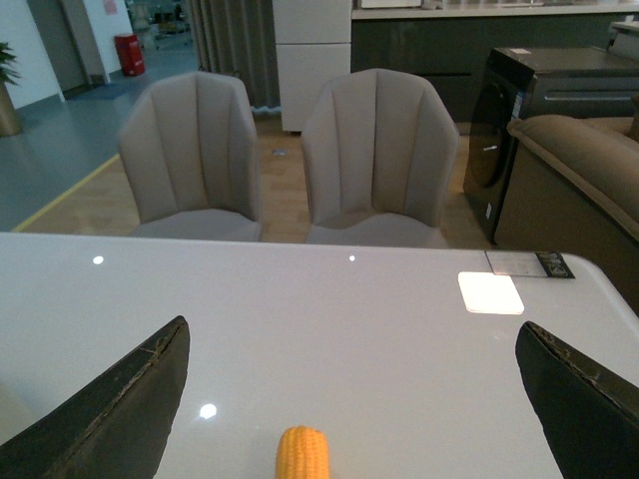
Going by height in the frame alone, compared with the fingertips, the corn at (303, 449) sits lower.
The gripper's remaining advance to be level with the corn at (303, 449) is 14.2 centimetres.
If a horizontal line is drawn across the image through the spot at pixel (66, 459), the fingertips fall above it.
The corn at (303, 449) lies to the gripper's left.
